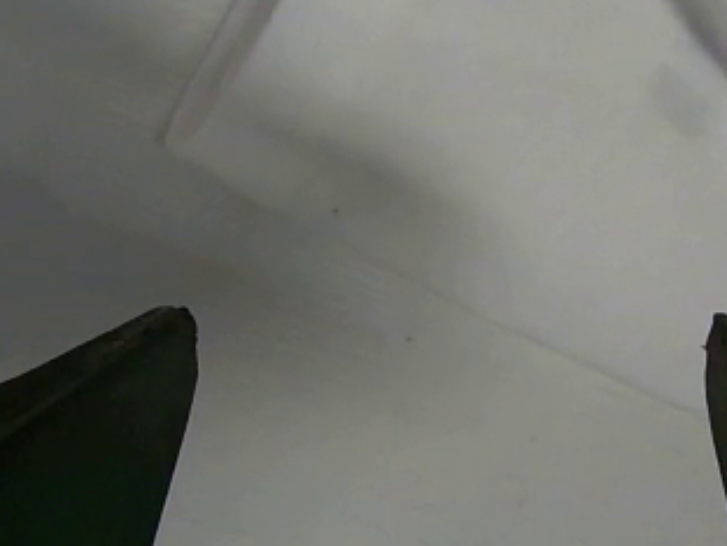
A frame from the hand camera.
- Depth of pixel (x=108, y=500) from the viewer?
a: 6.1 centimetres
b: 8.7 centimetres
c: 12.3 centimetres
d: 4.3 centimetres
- c
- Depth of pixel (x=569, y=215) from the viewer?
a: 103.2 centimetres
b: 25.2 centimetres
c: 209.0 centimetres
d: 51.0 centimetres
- b
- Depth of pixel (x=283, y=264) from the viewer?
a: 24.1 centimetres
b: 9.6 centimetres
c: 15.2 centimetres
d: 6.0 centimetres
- a
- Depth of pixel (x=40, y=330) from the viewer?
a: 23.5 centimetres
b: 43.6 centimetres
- a
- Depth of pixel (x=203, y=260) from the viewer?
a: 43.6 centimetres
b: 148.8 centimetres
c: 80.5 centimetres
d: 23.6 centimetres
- d
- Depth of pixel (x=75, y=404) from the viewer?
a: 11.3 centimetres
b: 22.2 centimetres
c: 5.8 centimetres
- a
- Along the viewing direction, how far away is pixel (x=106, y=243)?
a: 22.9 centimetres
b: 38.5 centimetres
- a
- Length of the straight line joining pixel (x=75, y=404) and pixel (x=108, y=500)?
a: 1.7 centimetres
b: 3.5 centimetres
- a
